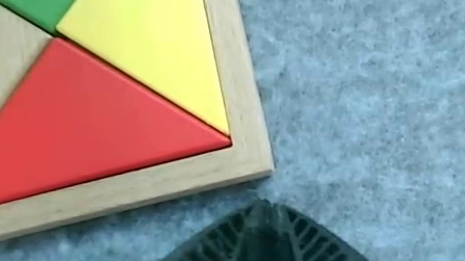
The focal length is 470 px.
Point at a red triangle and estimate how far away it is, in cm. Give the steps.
Position in the image: (77, 124)
Edge pixels: (58, 39), (94, 179)
Span in the image = √((94 - 58)² + (179 - 39)²) = 145 px
Real span ≈ 4.6 cm
Distance from the camera = focal length × real span / span in the image = 470 × 4.6 / 145 = 14.9 cm
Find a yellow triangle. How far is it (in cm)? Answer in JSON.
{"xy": [137, 16], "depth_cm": 14.8}
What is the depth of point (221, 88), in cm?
14.2
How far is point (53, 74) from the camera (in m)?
0.144
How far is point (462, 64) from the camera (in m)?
0.146
